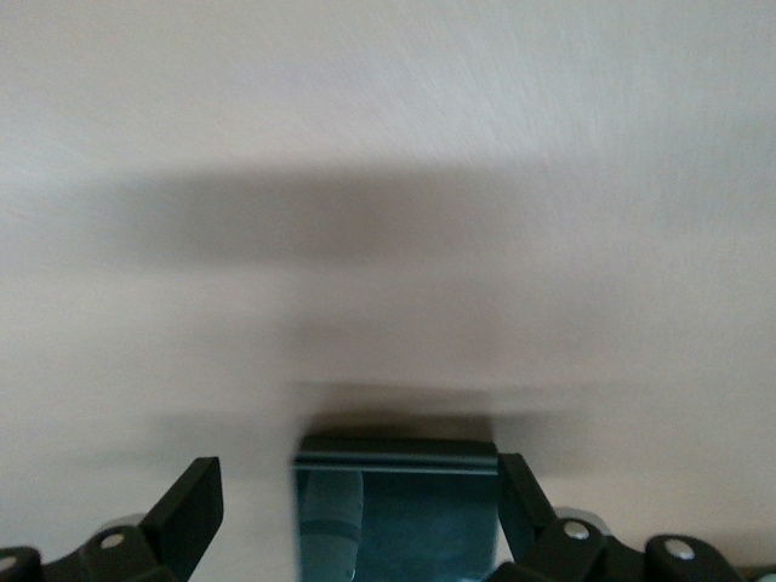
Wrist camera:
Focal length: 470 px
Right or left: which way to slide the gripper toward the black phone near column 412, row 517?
right
